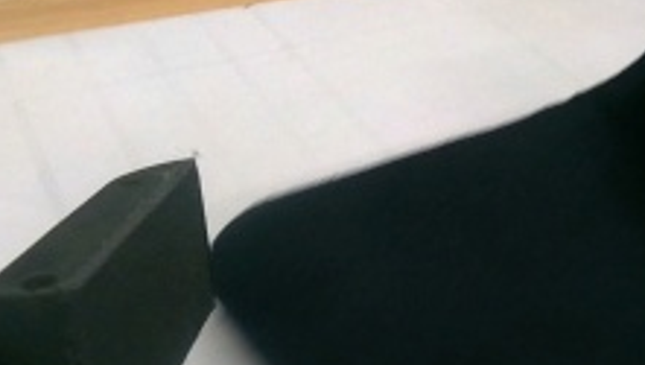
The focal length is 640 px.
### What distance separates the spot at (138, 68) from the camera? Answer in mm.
The depth of the spot at (138, 68) is 305 mm.

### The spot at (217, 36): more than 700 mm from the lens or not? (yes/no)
no

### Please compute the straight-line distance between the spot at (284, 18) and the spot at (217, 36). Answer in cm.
The spot at (284, 18) and the spot at (217, 36) are 3.8 cm apart.

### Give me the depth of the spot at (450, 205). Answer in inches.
From the lens, the spot at (450, 205) is about 7.7 in away.

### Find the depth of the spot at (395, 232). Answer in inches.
In camera coordinates, the spot at (395, 232) has a depth of 7.3 in.

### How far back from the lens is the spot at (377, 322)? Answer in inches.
Seen from the camera, the spot at (377, 322) lies at a depth of 6.7 in.

